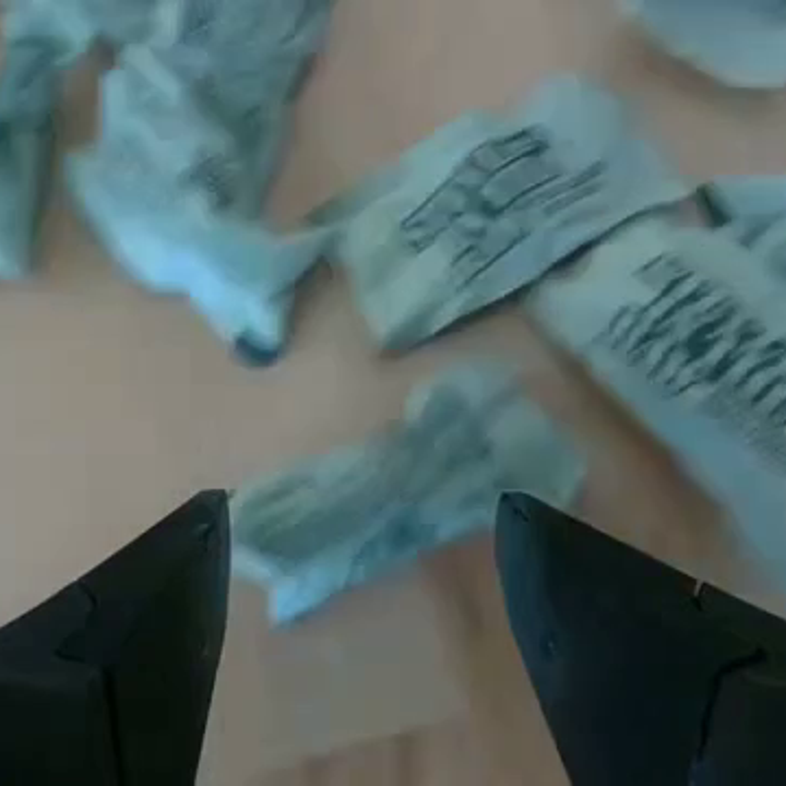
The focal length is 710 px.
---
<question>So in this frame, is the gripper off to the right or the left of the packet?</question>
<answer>Left</answer>
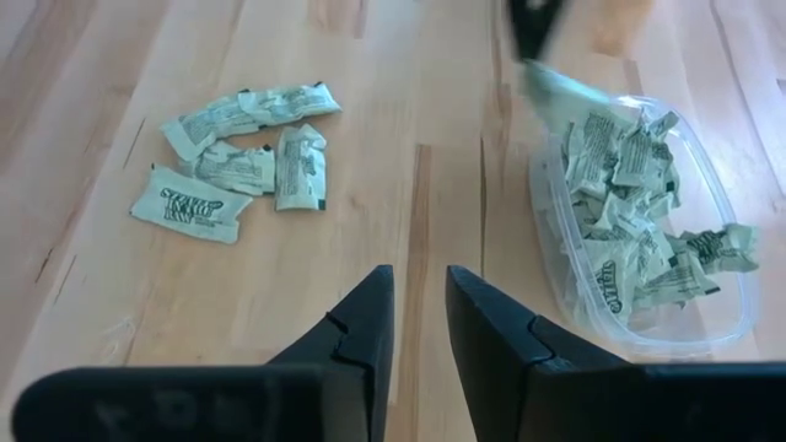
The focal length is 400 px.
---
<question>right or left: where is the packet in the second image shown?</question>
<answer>Left</answer>
